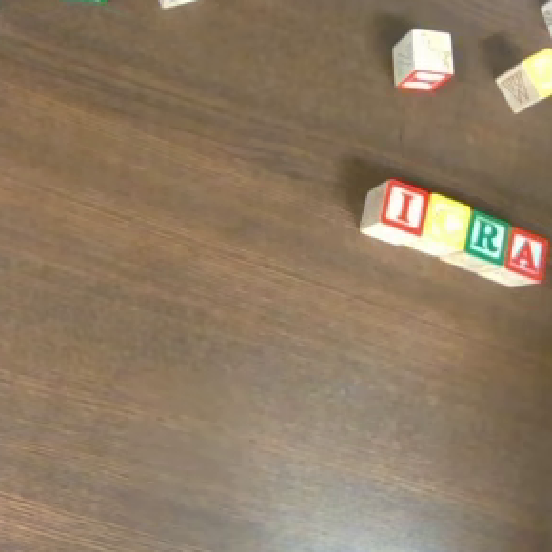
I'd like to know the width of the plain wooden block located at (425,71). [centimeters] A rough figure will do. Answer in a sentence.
Measured across, the plain wooden block located at (425,71) comes to 4cm.
